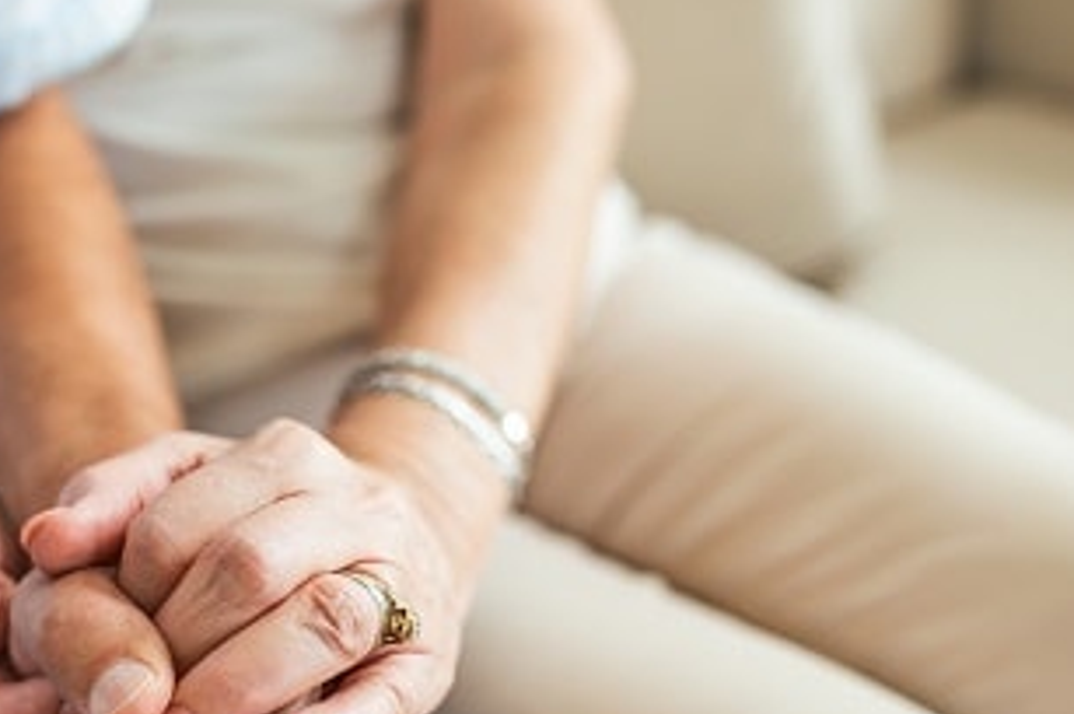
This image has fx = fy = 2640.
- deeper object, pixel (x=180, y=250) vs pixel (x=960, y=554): Pixel (x=180, y=250)
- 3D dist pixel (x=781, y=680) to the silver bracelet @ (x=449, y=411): 13.1 cm
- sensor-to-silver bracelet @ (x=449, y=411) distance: 82.0 cm
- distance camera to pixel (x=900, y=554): 83.5 cm
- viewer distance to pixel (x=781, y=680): 80.2 cm
